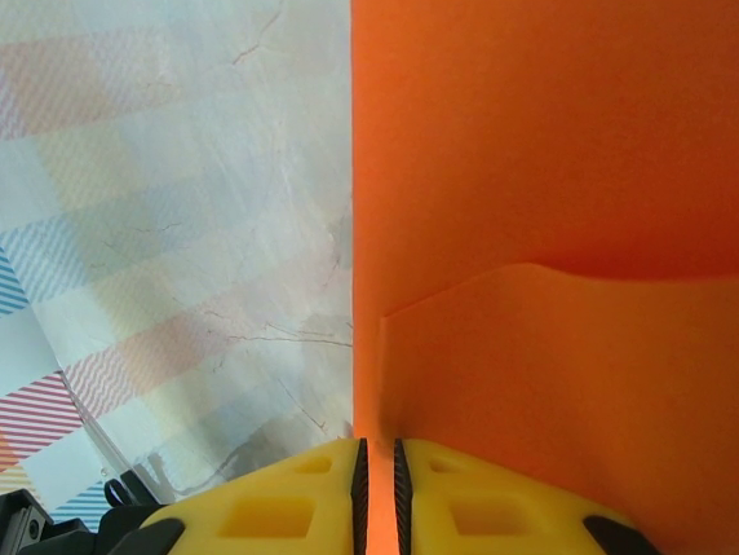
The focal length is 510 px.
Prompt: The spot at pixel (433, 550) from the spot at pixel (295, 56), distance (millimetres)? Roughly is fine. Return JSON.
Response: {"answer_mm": 67}

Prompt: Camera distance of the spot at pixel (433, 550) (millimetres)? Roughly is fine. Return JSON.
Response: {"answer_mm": 56}

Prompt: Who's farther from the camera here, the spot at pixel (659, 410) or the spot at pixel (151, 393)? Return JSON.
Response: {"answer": "spot at pixel (151, 393)"}

